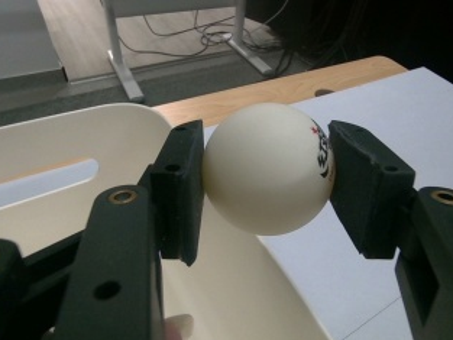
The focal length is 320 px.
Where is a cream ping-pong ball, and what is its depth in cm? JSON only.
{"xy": [268, 172], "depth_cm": 9.3}
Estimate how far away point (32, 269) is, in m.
0.069
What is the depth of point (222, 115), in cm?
50.1
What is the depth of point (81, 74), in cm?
172.2
